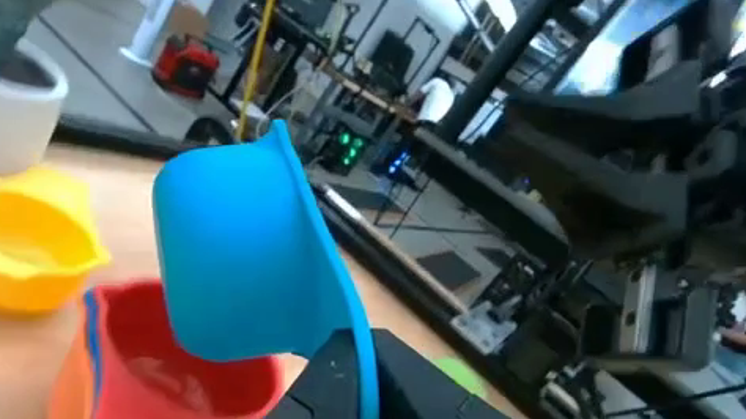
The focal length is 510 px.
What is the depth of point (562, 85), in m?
0.80
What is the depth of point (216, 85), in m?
3.64
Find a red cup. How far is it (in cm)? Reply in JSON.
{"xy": [178, 381], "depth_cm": 23.0}
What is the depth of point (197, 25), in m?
3.54
